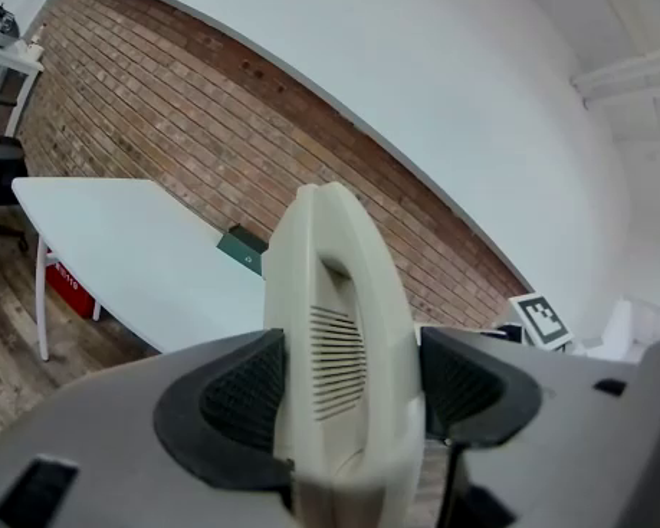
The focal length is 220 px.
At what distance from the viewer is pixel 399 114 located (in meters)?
0.652

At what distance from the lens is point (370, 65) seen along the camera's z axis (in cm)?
58.2

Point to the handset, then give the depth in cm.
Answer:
[332, 373], 9.5 cm

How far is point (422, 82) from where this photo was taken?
611 mm

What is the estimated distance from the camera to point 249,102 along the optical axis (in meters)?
0.714

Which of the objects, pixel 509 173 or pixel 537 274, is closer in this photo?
pixel 509 173

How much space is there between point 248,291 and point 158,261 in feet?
0.878

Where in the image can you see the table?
(122, 258)

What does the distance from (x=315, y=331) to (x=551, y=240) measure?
60.73 inches

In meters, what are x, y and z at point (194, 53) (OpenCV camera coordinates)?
(-0.630, -0.868, 0.604)

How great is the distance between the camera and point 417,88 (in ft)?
2.032

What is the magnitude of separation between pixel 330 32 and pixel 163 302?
39.20 inches

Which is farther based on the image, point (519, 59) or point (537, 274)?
point (537, 274)

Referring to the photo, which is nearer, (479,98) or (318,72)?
(318,72)

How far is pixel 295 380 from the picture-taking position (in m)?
0.092

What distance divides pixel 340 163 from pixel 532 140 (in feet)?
3.337

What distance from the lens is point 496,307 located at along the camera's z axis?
1.188m

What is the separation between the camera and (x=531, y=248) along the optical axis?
0.905 metres

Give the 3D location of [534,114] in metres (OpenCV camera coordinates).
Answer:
(1.055, -0.735, 0.662)
